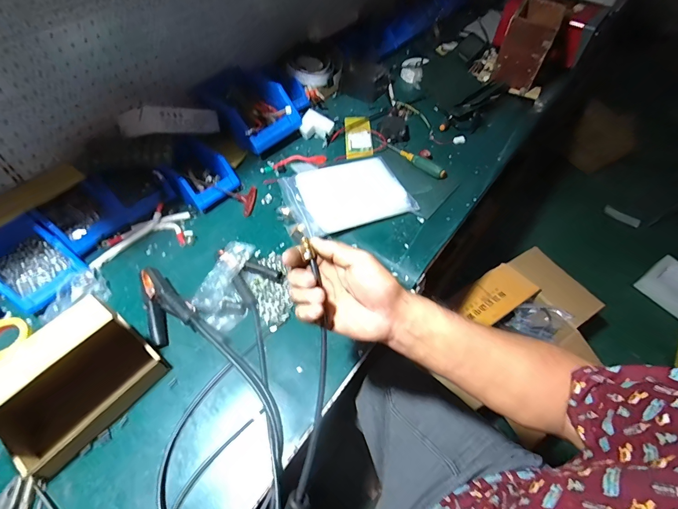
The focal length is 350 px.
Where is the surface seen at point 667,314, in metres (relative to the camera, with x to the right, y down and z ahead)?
(1.471, 0.267, 1.544)

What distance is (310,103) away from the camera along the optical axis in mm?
988

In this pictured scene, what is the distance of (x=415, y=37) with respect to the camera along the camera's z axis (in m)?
1.225

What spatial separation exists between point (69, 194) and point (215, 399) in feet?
1.777

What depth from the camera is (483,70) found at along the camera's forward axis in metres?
1.144

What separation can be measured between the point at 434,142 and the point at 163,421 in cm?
88.4

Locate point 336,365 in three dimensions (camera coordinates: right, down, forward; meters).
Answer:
(-0.003, 0.185, 0.576)

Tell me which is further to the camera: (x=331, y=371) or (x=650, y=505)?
(x=331, y=371)

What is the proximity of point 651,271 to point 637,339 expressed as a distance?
12.58 inches

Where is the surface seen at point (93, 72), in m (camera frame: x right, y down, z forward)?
(-0.490, -0.364, 0.691)

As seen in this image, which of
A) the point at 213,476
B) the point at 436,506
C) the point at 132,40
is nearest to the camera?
the point at 436,506

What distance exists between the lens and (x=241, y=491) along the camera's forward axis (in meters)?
0.483

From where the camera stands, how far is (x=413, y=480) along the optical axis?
490 mm

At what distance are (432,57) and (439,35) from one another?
0.129 meters

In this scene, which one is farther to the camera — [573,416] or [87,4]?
[87,4]

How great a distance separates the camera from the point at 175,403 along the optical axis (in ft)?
1.801

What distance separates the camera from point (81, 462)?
1.626ft

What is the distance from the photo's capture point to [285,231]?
2.450 feet

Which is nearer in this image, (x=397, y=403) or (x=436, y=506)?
(x=436, y=506)

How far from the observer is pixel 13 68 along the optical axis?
0.594 meters

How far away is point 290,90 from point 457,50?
0.591 metres

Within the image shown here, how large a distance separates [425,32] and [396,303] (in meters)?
1.250

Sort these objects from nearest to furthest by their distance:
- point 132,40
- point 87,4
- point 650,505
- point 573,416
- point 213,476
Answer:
point 650,505 → point 573,416 → point 213,476 → point 87,4 → point 132,40
